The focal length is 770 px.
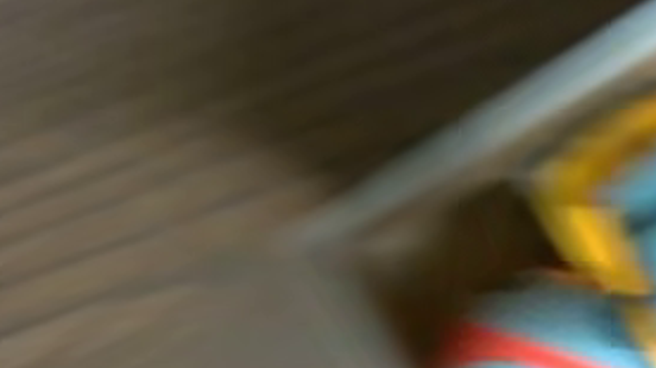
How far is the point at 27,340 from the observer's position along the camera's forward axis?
0.889ft

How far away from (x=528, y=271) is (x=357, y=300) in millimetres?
58

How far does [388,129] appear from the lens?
26.2 cm

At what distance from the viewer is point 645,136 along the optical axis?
204 millimetres

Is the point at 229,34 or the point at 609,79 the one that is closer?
the point at 609,79

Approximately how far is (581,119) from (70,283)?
179mm

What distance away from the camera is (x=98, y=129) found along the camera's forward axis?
0.276 metres

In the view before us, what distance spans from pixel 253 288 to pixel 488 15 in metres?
0.122

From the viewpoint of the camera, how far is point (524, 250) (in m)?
0.251

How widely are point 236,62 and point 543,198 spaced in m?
0.113

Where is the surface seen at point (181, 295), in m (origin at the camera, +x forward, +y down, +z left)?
(0.266, 0.037, 0.047)

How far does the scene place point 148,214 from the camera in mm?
270

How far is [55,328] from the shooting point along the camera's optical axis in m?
0.270

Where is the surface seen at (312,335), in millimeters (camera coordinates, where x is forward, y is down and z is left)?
(258, 50, 4)

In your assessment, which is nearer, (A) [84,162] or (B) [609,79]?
(B) [609,79]

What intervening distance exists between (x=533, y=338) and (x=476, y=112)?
3.67 inches

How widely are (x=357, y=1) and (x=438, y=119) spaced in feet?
0.162

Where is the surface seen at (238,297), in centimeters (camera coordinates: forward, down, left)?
(26.3, 3.8, 2.8)

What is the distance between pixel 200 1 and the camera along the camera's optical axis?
0.908 feet

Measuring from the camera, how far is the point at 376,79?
0.265 metres
